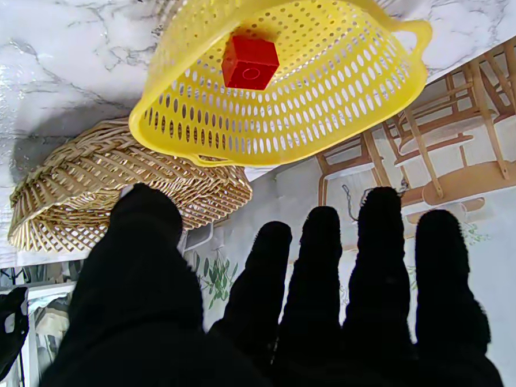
Width of the red block at pixel (250, 63) please. (in centimetres) Answer in JSON. -> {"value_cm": 4.0}
The red block at pixel (250, 63) and the yellow basket at pixel (350, 77): which of them is farther from the lens? Answer in JSON. -> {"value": "yellow basket"}
Measure how far the wicker basket at pixel (66, 195) and the yellow basket at pixel (350, 77) are from each other. (in centimetres) Answer in JSON. -> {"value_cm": 24.7}
